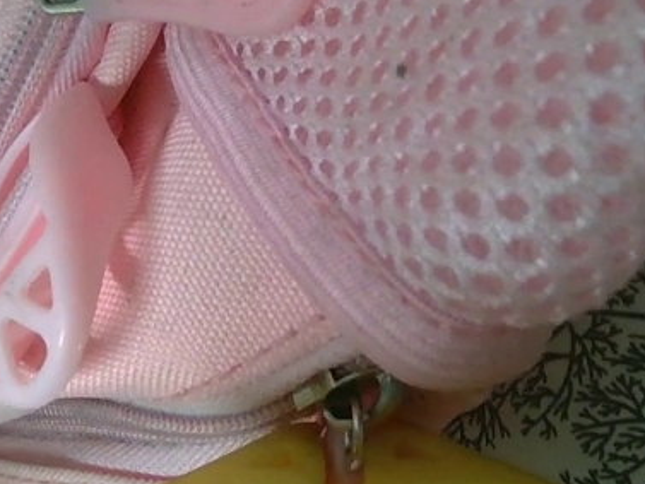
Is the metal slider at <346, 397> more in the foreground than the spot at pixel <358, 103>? No.
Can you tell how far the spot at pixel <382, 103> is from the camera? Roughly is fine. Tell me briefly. Roughly 6 cm.
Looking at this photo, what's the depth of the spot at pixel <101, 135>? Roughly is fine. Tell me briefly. Close to 8 cm.
